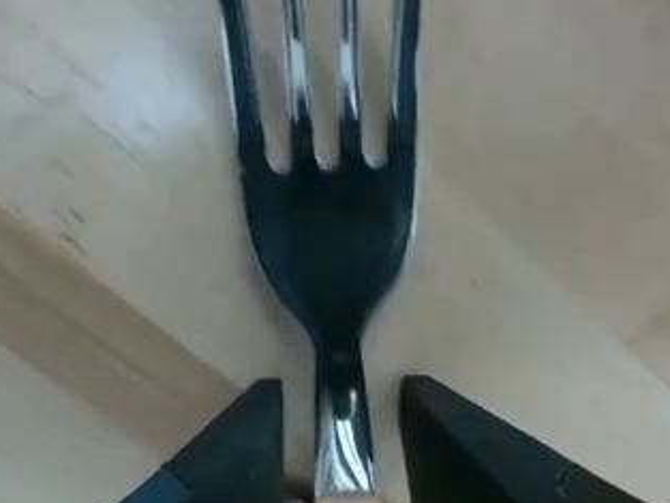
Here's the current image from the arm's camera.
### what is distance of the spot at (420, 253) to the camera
around 10.3 centimetres

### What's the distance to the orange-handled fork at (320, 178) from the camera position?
around 9.5 centimetres

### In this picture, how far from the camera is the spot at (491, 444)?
around 8.3 centimetres

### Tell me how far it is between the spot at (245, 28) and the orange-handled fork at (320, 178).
around 2.1 centimetres

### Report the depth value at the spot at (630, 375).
around 11.1 centimetres

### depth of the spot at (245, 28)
around 9.1 centimetres

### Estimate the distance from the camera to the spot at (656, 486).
around 11.8 centimetres

